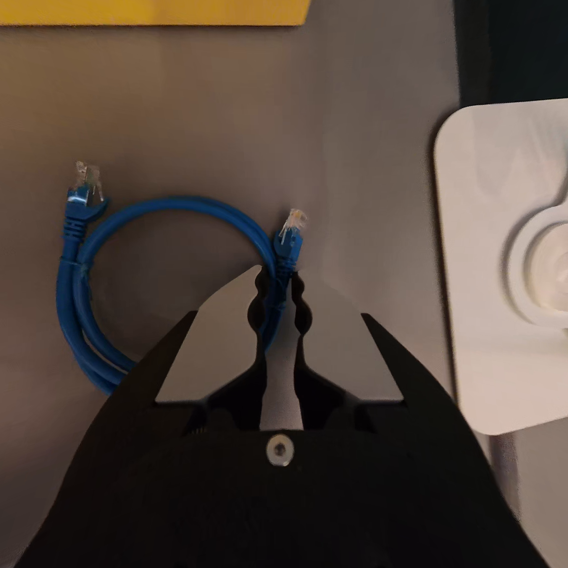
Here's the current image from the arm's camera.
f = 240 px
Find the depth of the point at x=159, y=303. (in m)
Around 0.14 m.
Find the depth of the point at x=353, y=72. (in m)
Around 0.15 m.
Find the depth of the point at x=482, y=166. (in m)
Around 0.16 m.
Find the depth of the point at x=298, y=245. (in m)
Around 0.14 m.
